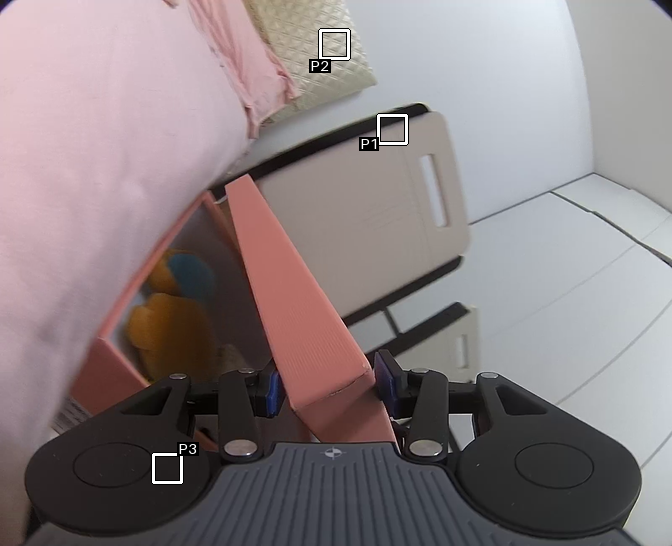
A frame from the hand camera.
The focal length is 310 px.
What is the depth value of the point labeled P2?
about 949 mm

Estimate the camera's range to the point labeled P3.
about 49 mm

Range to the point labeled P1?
about 460 mm

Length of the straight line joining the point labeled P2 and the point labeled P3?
about 1304 mm

